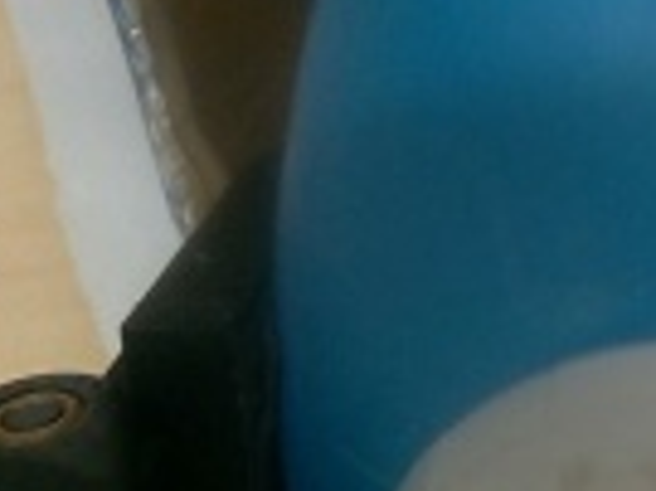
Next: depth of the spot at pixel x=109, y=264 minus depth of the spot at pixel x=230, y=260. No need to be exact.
Just about 25 centimetres.
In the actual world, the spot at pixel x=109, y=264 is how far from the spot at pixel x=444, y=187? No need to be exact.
About 28 centimetres apart.
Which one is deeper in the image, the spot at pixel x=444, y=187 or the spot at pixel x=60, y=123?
The spot at pixel x=60, y=123 is deeper.
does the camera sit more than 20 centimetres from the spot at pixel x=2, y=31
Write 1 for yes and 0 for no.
1
